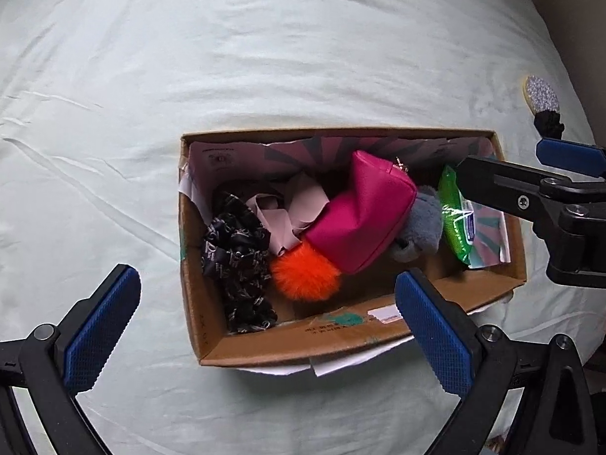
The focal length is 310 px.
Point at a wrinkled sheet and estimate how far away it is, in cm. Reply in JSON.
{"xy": [121, 102], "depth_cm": 33.1}
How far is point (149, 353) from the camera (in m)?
0.261
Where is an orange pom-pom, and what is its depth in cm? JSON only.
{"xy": [306, 275], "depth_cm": 25.1}
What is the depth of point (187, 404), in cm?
24.9
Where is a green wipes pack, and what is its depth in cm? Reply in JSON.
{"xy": [456, 221], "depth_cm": 27.3}
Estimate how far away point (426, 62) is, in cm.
38.3
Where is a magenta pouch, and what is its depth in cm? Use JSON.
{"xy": [363, 221], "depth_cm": 23.1}
